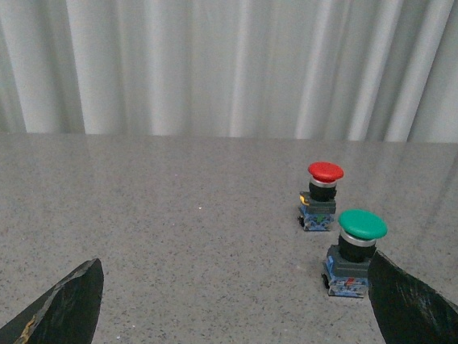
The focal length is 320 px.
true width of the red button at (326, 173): 3.6 centimetres.
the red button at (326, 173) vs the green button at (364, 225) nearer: The green button.
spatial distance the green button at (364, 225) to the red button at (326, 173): 10.0 centimetres.
